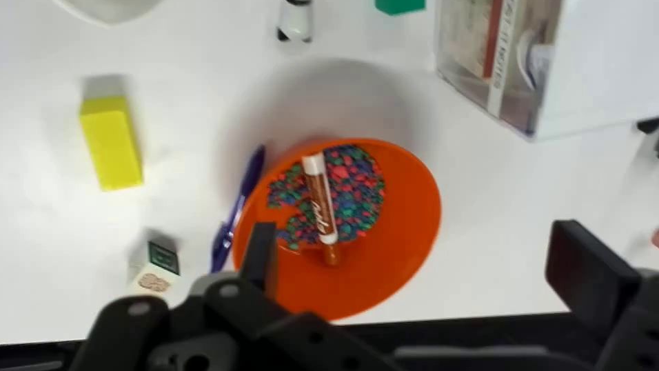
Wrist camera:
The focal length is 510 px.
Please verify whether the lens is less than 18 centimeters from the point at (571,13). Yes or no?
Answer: No
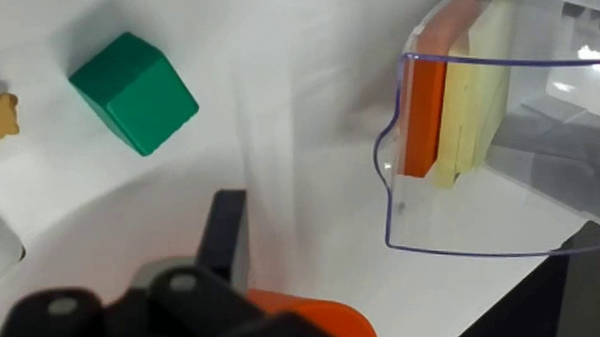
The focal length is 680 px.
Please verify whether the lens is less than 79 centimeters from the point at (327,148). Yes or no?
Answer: Yes
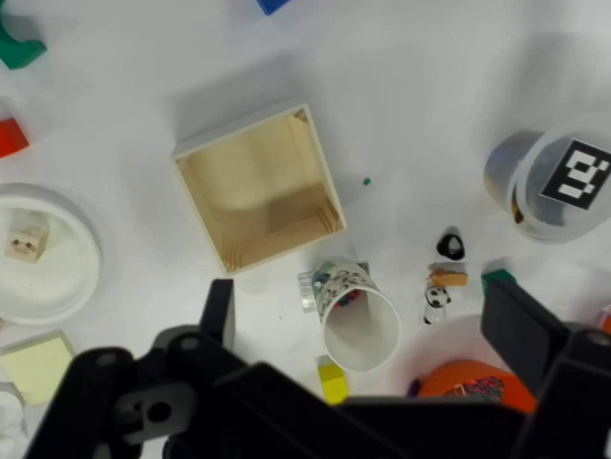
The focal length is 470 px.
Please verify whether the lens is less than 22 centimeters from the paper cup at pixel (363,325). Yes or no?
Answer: No
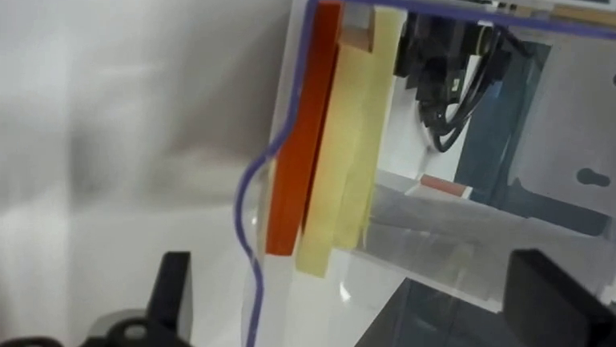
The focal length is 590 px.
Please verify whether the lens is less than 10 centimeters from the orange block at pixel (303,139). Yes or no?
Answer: No
